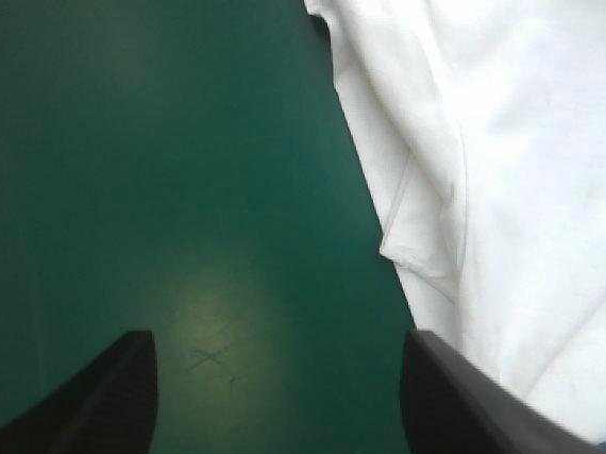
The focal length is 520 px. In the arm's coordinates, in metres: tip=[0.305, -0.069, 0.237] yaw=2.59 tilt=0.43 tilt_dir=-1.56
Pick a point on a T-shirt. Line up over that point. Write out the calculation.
T-shirt: pixel (481, 105)
Going straight down, the gripper lands at: (352, 285)
Error right in the picture ~ 0.064 m
Error up in the picture ~ 0.086 m
Picture right, in the arm's axes = (cos(yaw), sin(yaw)) = (cos(2.59), sin(2.59)) = (-0.852, 0.524)
Picture up, in the arm's axes = (-sin(yaw), cos(yaw)) = (-0.524, -0.852)
Move = error right * picture right + error up * picture up = 0.064 * (-0.852, 0.524) + 0.086 * (-0.524, -0.852) = (-0.100, -0.040) m
New position = tip + move = (0.305, -0.069) + (-0.100, -0.040) = (0.205, -0.109) m
Distance to move = sqrt((-0.100)**2 + (-0.040)**2) = 0.108 m
Lined up before moving (within 0.02 m)? 0.108 >= 0.02, so no
